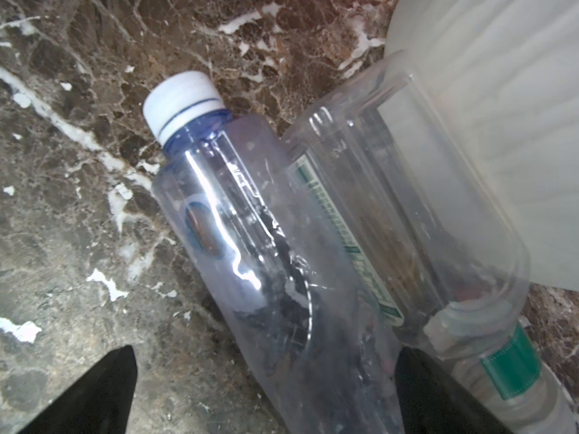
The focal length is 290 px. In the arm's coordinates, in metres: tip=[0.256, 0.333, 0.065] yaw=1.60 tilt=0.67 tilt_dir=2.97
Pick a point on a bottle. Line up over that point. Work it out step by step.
Bottle: pixel (312, 333)
Spot straight below the gripper: (256, 357)
Offset right in the picture ≈ 0.017 m
Offset up in the picture ≈ 0.008 m
Picture right, in the arm's axes = (cos(yaw), sin(yaw)) = (cos(1.60), sin(1.60)) = (-0.029, 1.000)
Picture up, in the arm's axes = (-sin(yaw), cos(yaw)) = (-1.000, -0.029)
Move = offset right × picture right + offset up × picture up = 0.017 × (-0.029, 1.000) + 0.008 × (-1.000, -0.029) = (-0.008, 0.017) m
Target = tip + move = (0.256, 0.333) + (-0.008, 0.017) = (0.248, 0.350) m
Length of the move = √((-0.008)² + 0.017²) = 0.019 m
Lined up before moving (within 0.02 m)? 0.019 < 0.02, so yes
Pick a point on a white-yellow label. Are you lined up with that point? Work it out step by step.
White-yellow label: pixel (303, 165)
Spot straight below the gripper: (256, 357)
Offset right in the picture ≈ 0.019 m
Offset up in the picture ≈ 0.065 m
Picture right, in the arm's axes = (cos(yaw), sin(yaw)) = (cos(1.60), sin(1.60)) = (-0.029, 1.000)
Picture up, in the arm's axes = (-sin(yaw), cos(yaw)) = (-1.000, -0.029)
Move = offset right × picture right + offset up × picture up = 0.019 × (-0.029, 1.000) + 0.065 × (-1.000, -0.029) = (-0.066, 0.017) m
Target = tip + move = (0.256, 0.333) + (-0.066, 0.017) = (0.190, 0.350) m
Length of the move = √((-0.066)² + 0.017²) = 0.068 m
Lined up (within 0.02 m)? 0.068 ≥ 0.02, so no
